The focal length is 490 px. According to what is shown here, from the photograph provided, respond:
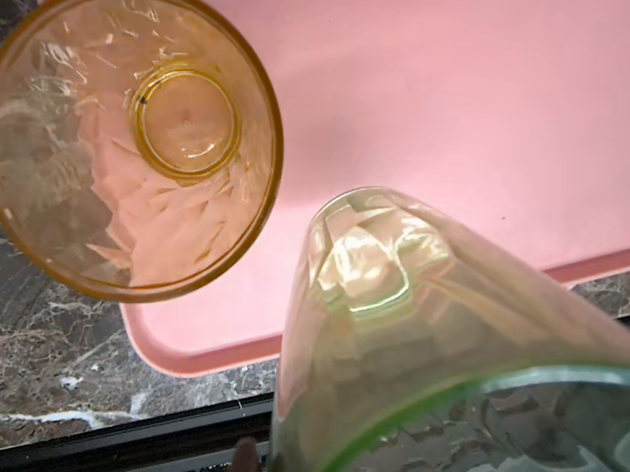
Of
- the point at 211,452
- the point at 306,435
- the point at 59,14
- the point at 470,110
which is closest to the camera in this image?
the point at 306,435

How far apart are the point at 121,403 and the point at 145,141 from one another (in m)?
0.152

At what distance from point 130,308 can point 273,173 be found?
17.7cm

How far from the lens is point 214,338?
29.5cm

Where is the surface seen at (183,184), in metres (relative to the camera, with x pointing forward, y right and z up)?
(0.259, -0.073, 0.027)

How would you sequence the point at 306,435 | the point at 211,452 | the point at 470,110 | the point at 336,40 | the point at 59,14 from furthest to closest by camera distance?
the point at 211,452
the point at 470,110
the point at 336,40
the point at 59,14
the point at 306,435

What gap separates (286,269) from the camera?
291mm

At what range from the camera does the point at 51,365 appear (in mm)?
287

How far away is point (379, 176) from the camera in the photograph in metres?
0.285

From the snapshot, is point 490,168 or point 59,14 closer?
point 59,14

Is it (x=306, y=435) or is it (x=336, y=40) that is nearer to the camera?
(x=306, y=435)

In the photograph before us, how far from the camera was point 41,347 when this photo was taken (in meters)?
0.283

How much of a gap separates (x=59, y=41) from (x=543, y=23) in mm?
257

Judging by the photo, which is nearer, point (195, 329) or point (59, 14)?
point (59, 14)

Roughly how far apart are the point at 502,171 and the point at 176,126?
190 mm

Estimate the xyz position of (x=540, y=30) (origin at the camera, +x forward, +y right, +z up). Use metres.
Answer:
(0.279, 0.125, 0.109)

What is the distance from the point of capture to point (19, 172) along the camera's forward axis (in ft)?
0.447

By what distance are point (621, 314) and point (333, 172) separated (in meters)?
0.207

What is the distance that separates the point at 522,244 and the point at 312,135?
5.62 inches

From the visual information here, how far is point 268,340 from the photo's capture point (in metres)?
0.300

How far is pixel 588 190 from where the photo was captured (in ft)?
1.008

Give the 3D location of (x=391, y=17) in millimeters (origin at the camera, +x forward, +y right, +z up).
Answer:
(265, 41, 114)

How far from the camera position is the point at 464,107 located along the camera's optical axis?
28.3 cm
